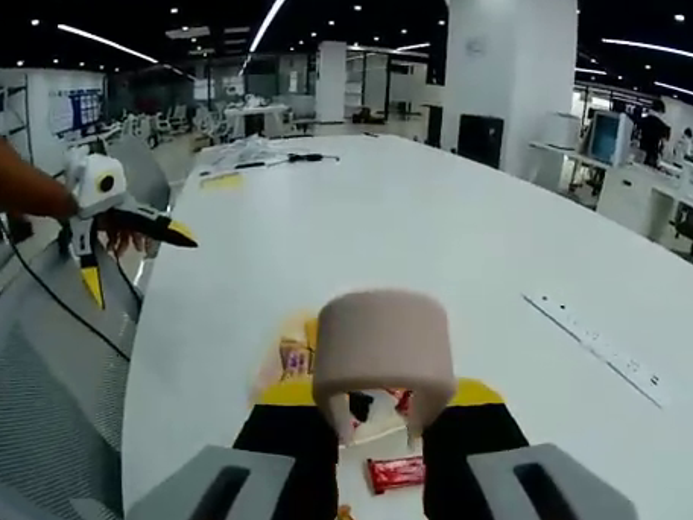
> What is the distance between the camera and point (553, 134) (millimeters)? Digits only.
2144
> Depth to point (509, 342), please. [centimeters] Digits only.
37.5
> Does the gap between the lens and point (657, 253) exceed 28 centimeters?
Yes
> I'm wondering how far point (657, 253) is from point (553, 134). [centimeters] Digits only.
210.8
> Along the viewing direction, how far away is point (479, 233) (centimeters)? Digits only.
66.7
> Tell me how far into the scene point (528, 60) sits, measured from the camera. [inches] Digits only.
85.0
